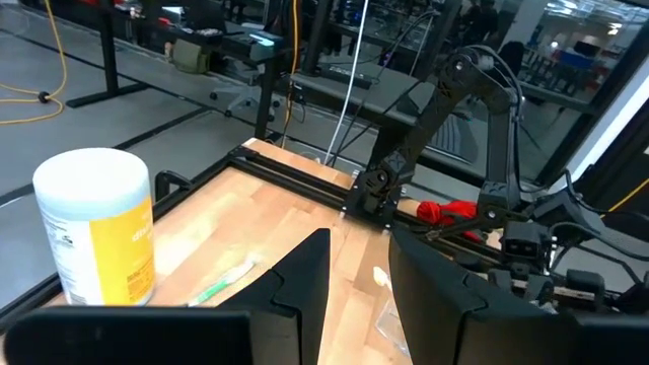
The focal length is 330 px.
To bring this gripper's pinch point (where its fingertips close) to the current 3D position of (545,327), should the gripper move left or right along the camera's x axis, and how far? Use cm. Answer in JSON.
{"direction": "right", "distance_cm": 1.7}

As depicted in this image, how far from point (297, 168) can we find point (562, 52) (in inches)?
135.87

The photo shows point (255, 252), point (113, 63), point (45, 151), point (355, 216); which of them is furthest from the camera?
point (113, 63)

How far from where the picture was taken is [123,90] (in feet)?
9.46

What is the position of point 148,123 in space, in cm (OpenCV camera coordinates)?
(-141.5, -49.6, 257.7)

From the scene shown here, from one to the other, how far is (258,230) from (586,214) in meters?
0.56

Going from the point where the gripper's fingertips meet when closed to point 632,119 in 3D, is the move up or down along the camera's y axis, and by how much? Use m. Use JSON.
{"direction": "up", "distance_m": 0.130}

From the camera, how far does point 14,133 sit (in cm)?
211.1

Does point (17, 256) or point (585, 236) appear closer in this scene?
point (585, 236)

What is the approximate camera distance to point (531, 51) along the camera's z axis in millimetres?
3192

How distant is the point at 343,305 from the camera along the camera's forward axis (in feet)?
1.85

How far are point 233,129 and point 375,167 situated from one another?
236.2 cm

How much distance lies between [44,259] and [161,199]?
50.48 inches

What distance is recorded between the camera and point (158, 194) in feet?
2.27

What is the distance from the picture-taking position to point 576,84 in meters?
3.16

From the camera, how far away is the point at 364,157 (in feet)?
9.66

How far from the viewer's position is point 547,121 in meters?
3.27

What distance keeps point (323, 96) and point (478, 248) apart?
665mm

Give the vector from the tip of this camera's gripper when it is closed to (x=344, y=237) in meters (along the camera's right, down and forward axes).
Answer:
(0.026, 0.094, 0.605)

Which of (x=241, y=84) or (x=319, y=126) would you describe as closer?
(x=319, y=126)

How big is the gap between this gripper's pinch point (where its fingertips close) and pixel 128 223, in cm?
35.8

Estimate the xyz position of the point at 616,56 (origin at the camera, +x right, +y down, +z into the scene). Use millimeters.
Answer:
(2634, -1184, 2968)

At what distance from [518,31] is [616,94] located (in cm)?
102.2

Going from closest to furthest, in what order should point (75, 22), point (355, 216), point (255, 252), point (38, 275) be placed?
1. point (255, 252)
2. point (355, 216)
3. point (38, 275)
4. point (75, 22)

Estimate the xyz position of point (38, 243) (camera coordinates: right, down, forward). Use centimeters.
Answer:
(-134.5, 26.9, 150.8)

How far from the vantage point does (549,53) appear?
10.333 feet

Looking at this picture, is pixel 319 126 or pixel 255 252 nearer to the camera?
pixel 255 252
